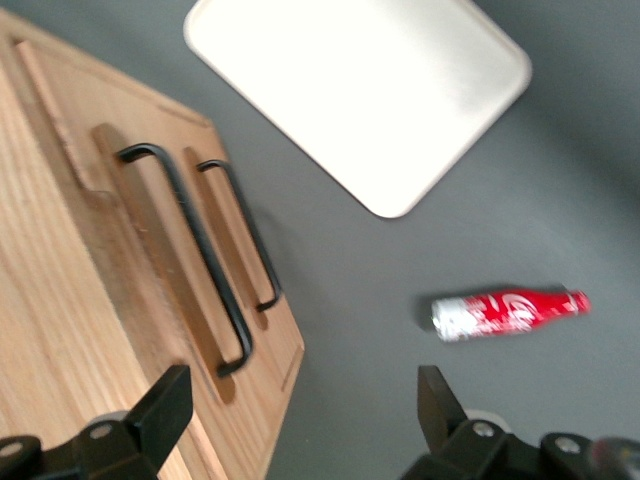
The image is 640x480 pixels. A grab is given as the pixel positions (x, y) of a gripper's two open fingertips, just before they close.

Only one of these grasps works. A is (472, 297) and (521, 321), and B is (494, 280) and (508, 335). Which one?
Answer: B

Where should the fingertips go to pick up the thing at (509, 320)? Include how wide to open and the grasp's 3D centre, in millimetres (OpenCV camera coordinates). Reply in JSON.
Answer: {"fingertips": [[490, 283], [504, 334]], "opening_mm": 74, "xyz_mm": [232, 92, 514]}

